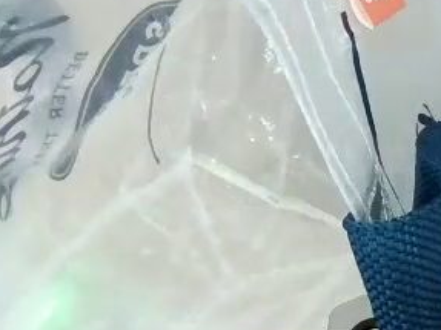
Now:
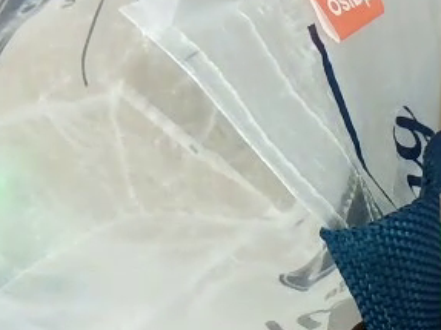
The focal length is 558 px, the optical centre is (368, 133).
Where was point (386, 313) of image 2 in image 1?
on the gripper
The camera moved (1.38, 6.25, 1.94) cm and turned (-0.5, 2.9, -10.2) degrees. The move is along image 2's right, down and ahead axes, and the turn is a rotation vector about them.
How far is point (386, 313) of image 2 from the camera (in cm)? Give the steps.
In image 1: it moves with the camera, so can't triangulate
Estimated depth: about 9.7 cm
